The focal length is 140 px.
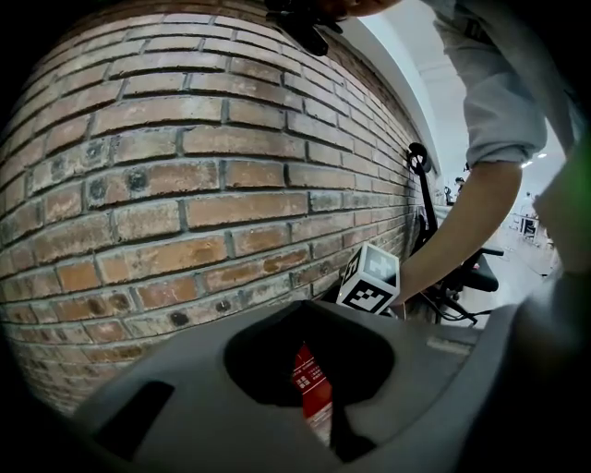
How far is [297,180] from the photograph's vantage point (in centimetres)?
28.4

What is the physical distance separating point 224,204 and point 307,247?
204mm

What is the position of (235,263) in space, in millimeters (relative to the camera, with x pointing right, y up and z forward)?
(-112, -53, 239)

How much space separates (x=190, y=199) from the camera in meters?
0.180

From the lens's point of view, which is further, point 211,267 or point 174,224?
point 211,267

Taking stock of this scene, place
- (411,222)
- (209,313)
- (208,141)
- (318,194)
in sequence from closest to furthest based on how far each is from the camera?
(208,141) → (209,313) → (318,194) → (411,222)

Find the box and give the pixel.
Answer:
(312, 387)

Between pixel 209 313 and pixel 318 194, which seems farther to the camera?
pixel 318 194

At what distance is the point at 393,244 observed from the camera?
2.322 ft

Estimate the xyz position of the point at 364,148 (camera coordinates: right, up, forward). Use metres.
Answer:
(0.230, 0.298, 0.405)

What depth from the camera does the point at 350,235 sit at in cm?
42.6

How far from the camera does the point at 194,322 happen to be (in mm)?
203

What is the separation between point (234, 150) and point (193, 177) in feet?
0.265

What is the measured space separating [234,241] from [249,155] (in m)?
0.154

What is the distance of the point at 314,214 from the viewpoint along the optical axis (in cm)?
32.8

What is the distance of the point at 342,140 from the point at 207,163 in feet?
1.140

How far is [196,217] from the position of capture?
0.190 m

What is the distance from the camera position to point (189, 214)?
0.183 metres
